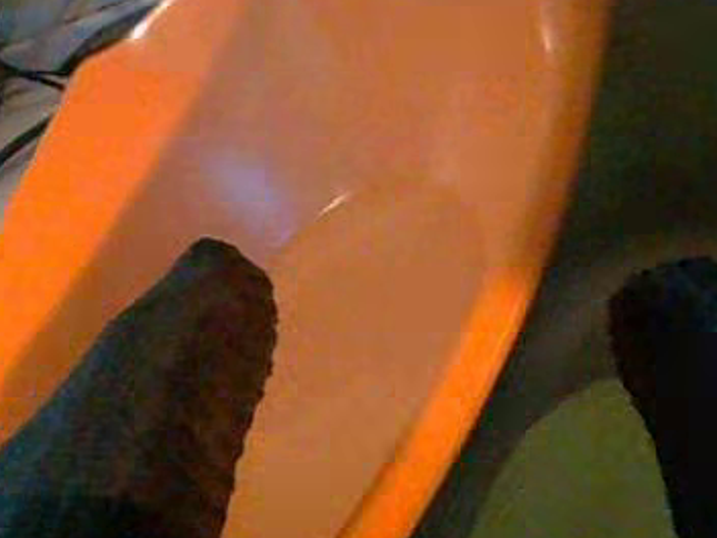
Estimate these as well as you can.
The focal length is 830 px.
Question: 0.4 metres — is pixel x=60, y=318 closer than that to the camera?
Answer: Yes.

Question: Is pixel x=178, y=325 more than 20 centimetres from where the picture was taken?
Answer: No.

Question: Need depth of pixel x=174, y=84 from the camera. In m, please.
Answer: 0.245

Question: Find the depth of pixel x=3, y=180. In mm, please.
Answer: 544

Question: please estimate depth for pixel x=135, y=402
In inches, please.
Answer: 2.8

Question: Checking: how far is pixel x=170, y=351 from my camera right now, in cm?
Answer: 7.7

